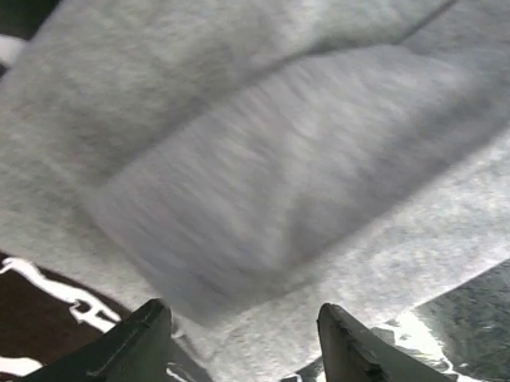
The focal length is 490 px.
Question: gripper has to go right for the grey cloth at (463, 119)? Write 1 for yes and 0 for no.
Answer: 1

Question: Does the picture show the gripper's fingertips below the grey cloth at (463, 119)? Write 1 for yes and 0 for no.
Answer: 1.

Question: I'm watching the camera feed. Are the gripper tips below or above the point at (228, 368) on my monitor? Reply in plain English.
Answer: In the photo, the gripper tips are above the point at (228, 368).

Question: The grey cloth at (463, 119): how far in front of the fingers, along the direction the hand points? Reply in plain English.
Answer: 15 mm or so.

